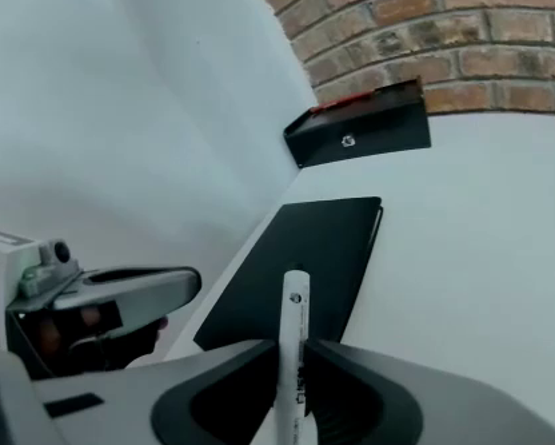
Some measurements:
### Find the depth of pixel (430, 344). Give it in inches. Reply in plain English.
3.9 inches from the camera.

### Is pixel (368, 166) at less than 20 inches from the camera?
yes

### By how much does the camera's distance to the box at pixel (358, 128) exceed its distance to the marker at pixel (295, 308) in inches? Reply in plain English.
It's 6.5 inches farther away.

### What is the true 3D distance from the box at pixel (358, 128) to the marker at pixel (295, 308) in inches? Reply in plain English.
11.0 inches or so.

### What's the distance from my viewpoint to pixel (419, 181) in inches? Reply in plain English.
The camera is 8.2 inches from pixel (419, 181).

